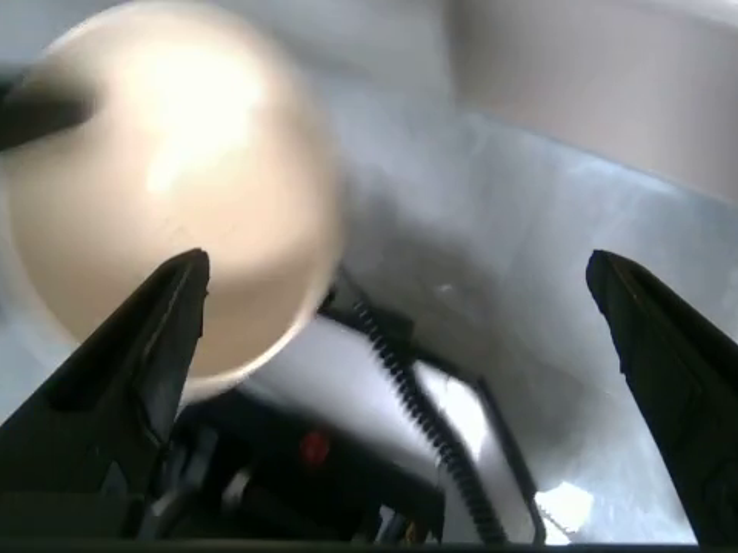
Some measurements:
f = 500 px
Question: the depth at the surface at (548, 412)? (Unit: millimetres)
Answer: Around 666 millimetres.

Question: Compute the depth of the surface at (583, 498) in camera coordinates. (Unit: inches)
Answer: 26.2 inches, roughly.

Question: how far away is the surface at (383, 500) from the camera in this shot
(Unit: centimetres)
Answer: Roughly 48.2 centimetres.

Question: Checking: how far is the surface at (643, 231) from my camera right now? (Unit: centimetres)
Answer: Looks like 61.0 centimetres.

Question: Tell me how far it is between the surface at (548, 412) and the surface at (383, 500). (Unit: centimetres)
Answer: Close to 29.1 centimetres.

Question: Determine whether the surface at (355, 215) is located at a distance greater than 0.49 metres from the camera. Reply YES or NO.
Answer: YES

